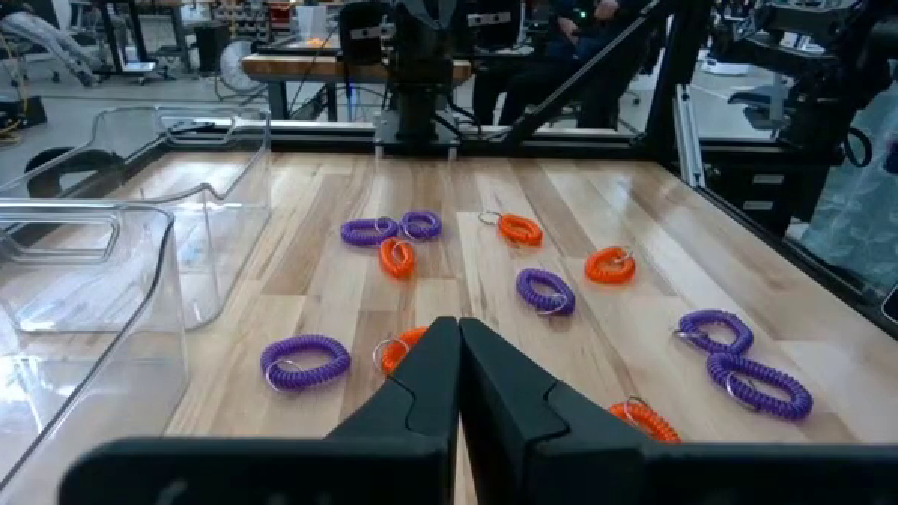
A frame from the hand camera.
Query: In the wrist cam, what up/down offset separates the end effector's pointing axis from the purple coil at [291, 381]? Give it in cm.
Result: down: 11.4
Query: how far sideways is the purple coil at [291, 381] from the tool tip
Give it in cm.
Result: left: 8.9
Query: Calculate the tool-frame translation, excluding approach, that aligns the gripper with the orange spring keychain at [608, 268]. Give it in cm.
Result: right: 15.4, then down: 9.8
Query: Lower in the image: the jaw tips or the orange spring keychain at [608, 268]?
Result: the jaw tips
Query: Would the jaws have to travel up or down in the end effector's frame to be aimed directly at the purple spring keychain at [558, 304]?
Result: down
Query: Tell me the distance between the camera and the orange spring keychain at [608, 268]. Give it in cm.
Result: 42.8
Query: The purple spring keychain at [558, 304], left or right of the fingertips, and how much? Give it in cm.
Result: right: 9.5
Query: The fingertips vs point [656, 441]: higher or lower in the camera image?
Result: higher
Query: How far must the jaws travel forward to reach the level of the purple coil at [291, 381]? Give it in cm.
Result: 15.4
